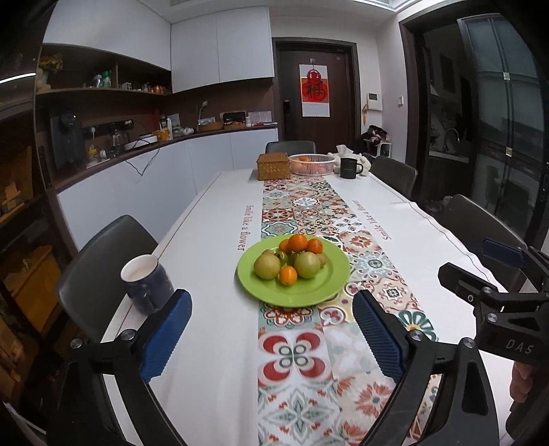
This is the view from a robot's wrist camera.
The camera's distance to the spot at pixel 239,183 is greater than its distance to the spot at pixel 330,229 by 44.4 centimetres.
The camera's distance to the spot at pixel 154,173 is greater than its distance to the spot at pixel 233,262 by 80.1 centimetres.
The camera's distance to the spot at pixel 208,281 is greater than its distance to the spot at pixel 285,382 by 18.4 centimetres.
